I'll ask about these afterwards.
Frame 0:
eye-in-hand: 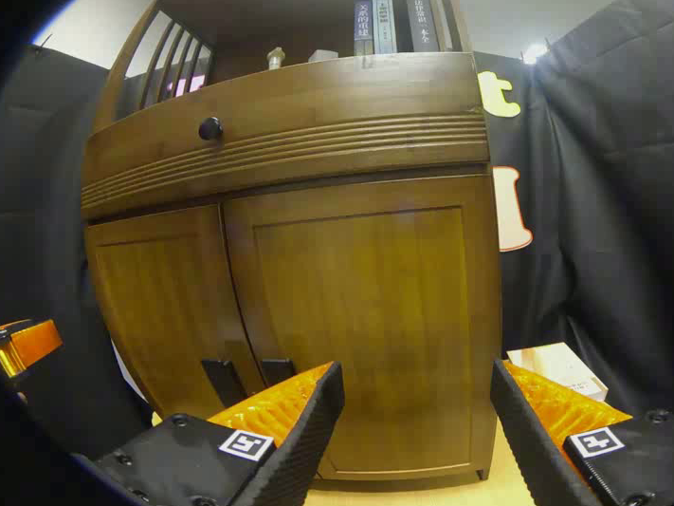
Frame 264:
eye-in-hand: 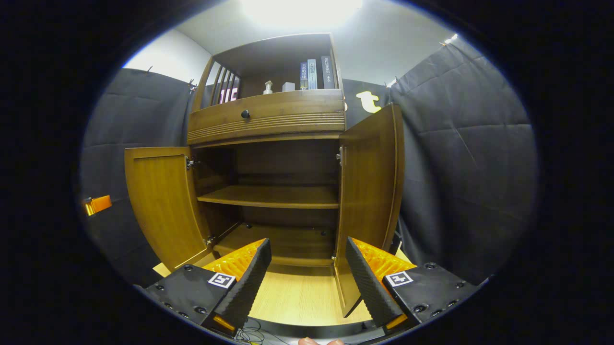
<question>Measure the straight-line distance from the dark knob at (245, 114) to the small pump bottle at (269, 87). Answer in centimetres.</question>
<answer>16.6 cm</answer>
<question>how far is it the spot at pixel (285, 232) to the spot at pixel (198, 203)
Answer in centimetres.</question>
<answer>24.7 cm</answer>
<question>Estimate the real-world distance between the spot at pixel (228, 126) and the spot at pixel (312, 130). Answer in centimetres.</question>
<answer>13.4 cm</answer>
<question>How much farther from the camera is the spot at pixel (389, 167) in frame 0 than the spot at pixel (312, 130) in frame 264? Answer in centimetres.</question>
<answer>7.8 cm</answer>
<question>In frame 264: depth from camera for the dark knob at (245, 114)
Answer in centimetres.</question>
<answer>19.8 cm</answer>
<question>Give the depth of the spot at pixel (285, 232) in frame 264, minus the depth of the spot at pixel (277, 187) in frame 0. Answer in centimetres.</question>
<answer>9.7 cm</answer>
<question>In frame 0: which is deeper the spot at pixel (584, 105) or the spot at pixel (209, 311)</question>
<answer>The spot at pixel (584, 105)</answer>
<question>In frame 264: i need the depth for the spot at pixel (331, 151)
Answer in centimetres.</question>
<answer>37.7 cm</answer>
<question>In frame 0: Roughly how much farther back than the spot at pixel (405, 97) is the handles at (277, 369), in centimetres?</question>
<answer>7.2 cm</answer>
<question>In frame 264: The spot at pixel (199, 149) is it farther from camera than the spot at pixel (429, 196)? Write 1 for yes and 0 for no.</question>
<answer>0</answer>
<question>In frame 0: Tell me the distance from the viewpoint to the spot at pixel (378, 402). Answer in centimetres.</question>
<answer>33.2 cm</answer>
